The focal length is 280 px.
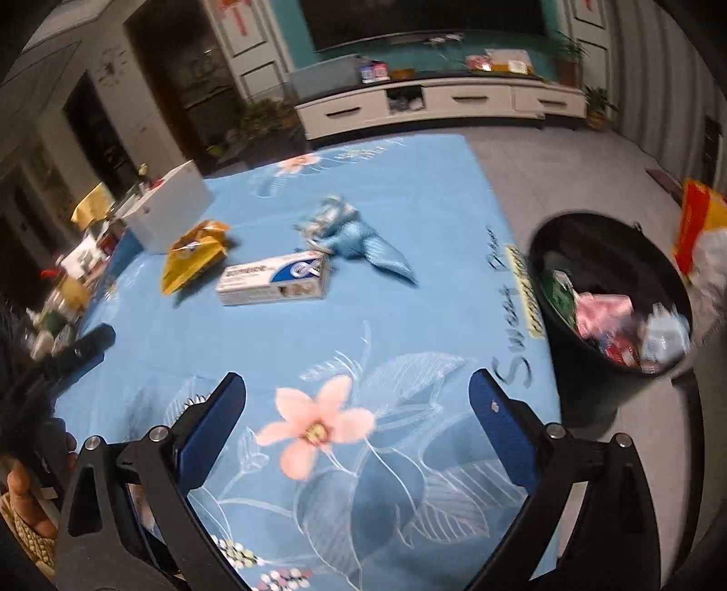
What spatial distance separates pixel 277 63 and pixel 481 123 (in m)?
1.538

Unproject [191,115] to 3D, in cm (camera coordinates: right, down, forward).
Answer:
(-187.1, -199.4, 219.9)

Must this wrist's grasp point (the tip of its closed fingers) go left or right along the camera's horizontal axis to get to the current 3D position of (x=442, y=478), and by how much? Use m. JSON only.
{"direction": "right", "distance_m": 0.053}

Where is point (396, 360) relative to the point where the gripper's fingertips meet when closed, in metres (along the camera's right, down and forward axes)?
(0.027, 0.015, 0.086)

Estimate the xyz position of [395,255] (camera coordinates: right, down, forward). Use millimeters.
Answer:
(34, -39, 269)

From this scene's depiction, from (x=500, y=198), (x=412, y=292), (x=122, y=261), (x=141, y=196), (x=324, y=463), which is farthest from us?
(x=500, y=198)

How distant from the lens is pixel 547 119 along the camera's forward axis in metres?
1.361

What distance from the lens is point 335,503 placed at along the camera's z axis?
0.502 ft

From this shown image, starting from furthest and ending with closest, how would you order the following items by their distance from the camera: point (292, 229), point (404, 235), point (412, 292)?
point (292, 229), point (404, 235), point (412, 292)

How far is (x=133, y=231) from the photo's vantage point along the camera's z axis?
1.441ft

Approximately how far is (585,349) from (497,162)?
133.1 cm

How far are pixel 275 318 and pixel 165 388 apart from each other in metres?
0.162

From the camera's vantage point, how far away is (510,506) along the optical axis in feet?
0.401

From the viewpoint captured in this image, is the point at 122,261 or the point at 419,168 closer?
the point at 419,168

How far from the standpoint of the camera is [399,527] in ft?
0.438

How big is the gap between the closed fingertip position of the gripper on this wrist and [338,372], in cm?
9.7

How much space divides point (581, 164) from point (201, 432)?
174.7cm

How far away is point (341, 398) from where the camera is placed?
20.6cm

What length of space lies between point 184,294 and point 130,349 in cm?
12.9

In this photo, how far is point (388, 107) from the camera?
1.490 meters

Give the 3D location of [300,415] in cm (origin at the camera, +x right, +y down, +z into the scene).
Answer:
(-4.7, 9.5, 20.4)

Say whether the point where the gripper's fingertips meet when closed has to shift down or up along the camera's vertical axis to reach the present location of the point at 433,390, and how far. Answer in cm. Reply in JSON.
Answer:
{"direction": "down", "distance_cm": 3.3}

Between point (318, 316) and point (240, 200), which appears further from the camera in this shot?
point (240, 200)

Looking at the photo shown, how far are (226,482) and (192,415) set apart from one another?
0.541 ft

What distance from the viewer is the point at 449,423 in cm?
17.2

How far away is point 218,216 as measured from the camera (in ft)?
1.610
